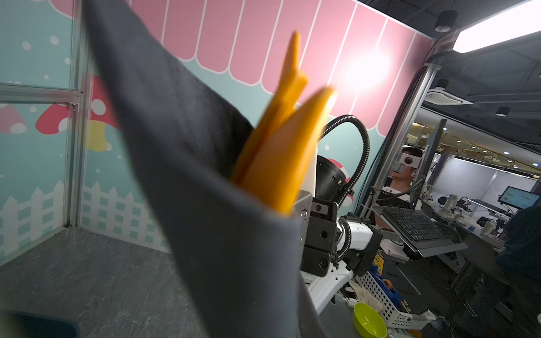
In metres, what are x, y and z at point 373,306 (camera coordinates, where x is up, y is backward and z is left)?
(-0.527, -0.743, -0.392)

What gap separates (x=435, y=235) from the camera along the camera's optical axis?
68.8 centimetres

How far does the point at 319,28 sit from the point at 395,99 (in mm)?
336

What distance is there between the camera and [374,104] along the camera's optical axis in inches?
25.15

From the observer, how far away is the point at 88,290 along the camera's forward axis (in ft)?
1.674

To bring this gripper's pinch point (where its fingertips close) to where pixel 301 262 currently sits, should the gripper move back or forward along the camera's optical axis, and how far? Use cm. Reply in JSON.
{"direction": "forward", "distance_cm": 8.0}

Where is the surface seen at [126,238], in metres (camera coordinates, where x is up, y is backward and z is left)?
(-0.276, -0.737, 0.578)

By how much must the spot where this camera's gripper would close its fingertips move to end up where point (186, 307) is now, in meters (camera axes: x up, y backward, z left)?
(-0.343, -0.459, 0.256)

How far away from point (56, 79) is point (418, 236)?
3.847 ft

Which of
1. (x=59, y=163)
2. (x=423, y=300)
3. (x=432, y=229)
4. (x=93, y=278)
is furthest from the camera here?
(x=423, y=300)

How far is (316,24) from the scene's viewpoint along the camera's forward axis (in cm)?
57.2

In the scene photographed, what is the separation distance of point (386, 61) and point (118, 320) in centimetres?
102.1

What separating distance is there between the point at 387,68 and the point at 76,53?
3.112ft

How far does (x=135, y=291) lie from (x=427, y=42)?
3.739 feet

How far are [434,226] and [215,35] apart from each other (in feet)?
3.342

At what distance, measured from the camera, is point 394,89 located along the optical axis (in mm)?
632

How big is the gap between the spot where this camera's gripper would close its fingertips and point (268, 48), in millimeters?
622

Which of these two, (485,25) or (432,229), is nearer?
(485,25)

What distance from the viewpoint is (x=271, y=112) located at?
0.224ft

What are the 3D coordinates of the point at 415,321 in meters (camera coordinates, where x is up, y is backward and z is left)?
(-0.575, -0.733, -0.549)

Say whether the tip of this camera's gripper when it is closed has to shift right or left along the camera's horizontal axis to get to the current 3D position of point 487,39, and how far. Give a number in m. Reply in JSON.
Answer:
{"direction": "right", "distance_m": 0.494}

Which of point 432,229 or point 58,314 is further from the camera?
point 432,229

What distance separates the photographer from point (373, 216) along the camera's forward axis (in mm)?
704

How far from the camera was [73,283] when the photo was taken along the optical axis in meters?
0.514

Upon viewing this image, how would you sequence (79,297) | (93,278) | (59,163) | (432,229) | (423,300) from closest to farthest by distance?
1. (79,297)
2. (93,278)
3. (59,163)
4. (432,229)
5. (423,300)

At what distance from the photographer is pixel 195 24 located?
0.566 metres

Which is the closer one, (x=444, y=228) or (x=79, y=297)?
(x=79, y=297)
